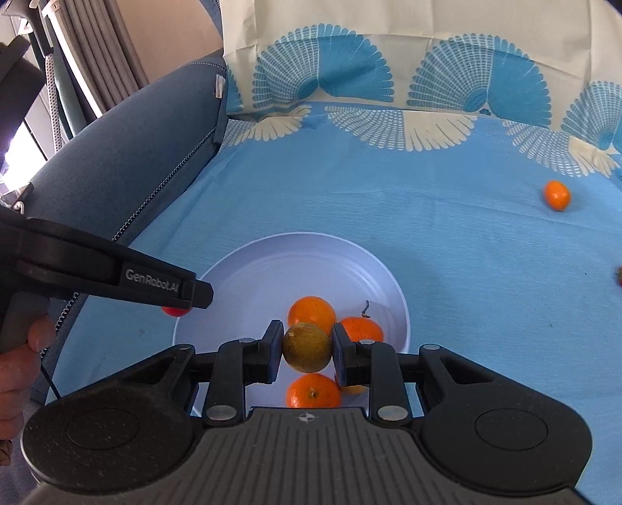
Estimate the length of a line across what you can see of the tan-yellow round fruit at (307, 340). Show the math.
Physical size ~ 2.2 cm
Edge pixels: (307, 323), (307, 373)
Size in the image = 373 - 323 = 50 px
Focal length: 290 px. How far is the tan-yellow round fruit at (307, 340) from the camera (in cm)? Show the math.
Depth = focal length * physical size / size in the image = 290 * 2.2 / 50 = 12.8 cm
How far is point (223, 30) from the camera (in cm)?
42.4
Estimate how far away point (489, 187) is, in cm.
30.5
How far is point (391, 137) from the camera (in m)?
0.401
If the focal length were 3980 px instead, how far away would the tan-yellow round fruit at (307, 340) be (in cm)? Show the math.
Depth = focal length * physical size / size in the image = 3980 * 2.2 / 50 = 175.1 cm
